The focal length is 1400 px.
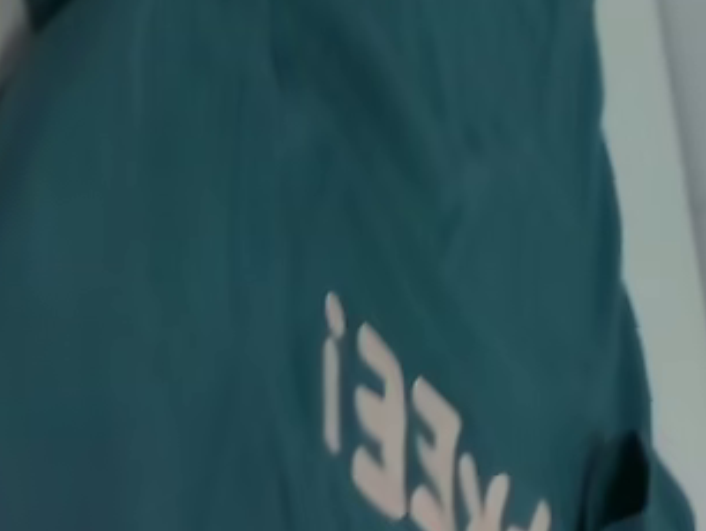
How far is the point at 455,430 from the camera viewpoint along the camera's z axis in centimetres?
46.4

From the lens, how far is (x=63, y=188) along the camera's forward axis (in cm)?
26.6

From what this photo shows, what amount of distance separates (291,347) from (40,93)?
121mm

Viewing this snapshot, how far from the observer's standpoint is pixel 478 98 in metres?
0.58

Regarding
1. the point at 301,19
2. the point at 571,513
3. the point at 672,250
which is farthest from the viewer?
the point at 672,250

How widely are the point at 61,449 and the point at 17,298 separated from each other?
0.095ft

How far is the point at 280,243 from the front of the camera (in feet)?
1.22

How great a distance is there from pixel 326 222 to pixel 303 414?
0.218 feet

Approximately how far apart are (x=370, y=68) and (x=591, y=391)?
0.23m

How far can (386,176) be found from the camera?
0.45m

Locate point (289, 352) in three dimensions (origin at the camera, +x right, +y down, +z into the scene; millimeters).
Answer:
(-16, 22, 365)

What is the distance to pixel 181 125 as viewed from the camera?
0.33 m

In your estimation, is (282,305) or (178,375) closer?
(178,375)

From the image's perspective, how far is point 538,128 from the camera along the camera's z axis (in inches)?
26.08

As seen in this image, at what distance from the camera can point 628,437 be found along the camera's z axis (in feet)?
2.08

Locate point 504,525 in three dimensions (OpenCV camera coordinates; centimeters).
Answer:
(5.2, 9.0, 48.7)

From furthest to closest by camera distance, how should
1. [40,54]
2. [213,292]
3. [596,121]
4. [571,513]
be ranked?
[596,121] → [571,513] → [213,292] → [40,54]

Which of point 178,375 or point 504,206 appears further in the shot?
point 504,206

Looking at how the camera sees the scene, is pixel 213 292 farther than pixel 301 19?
No

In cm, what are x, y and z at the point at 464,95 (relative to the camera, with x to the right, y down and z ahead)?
(4.5, -6.9, 56.7)

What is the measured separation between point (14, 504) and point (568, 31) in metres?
0.57

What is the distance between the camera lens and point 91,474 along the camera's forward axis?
0.26 metres

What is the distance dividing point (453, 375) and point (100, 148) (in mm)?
217
